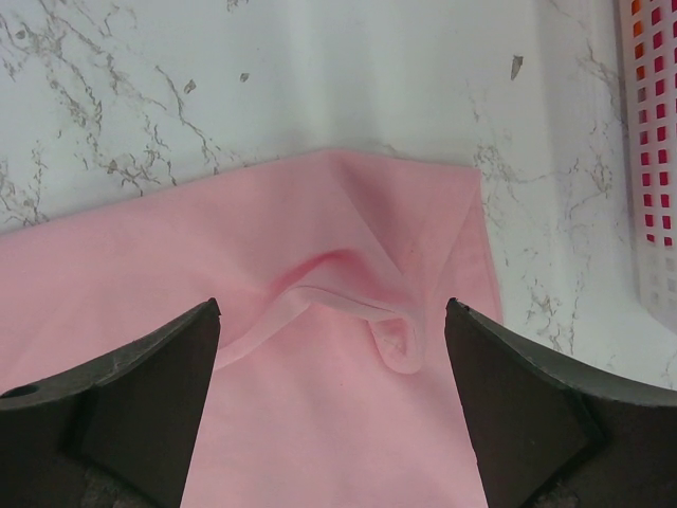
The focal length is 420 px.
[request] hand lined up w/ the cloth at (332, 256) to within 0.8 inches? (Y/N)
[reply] N
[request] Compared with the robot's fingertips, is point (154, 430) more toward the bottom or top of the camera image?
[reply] bottom
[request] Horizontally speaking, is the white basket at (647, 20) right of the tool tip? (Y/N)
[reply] Y
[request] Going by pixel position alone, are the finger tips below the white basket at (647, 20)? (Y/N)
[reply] Y
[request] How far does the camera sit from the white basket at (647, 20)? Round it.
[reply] 8 inches
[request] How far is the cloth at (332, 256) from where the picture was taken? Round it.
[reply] 9 inches
